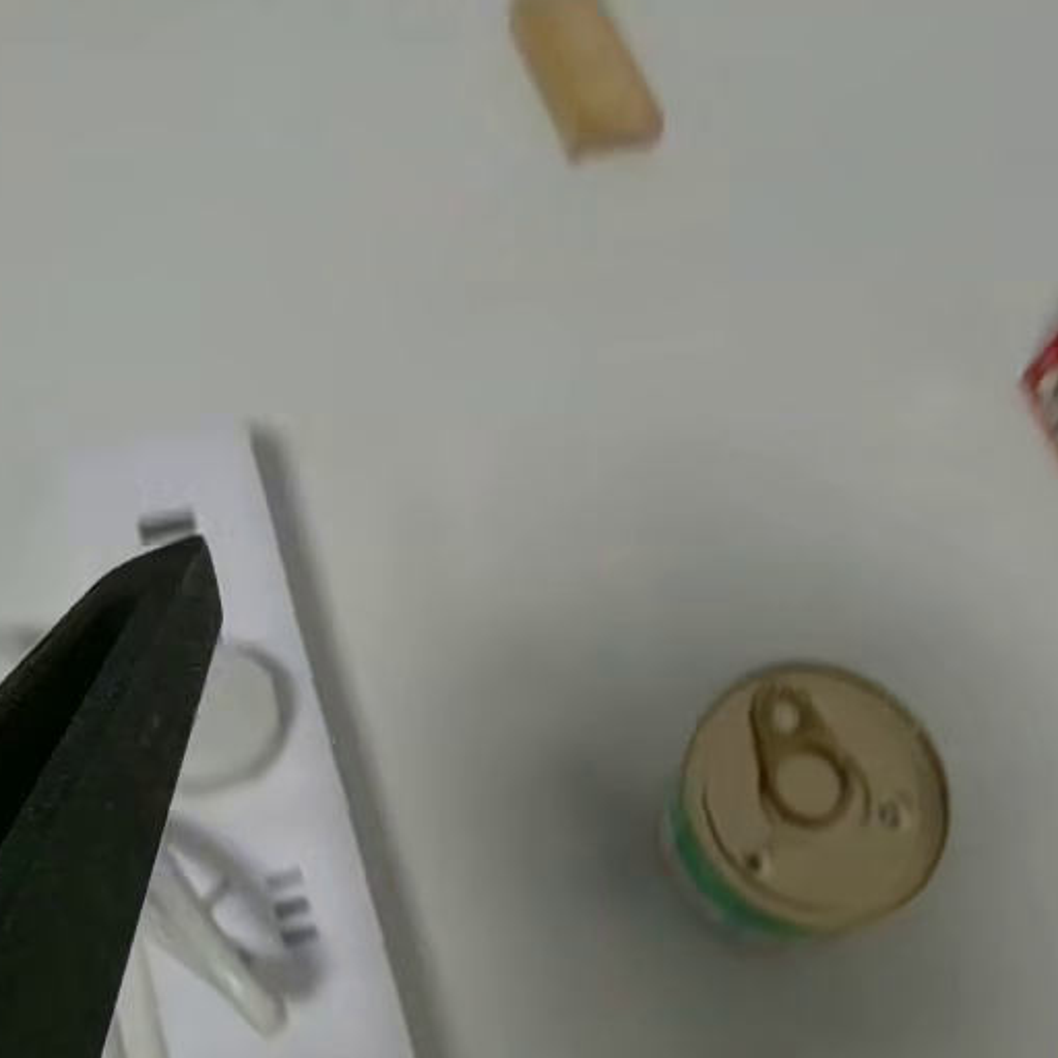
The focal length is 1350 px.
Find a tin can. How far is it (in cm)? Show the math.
Location: (804, 821)
Endpoints: (668, 802), (947, 802)
Size in the image = 947 - 668 = 279 px
Actual size ≈ 6.8 cm
Depth = focal length × actual size / size in the image = 1350 × 6.8 / 279 = 32.9 cm
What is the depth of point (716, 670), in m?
0.368
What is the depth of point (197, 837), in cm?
28.8
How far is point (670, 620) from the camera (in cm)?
37.2
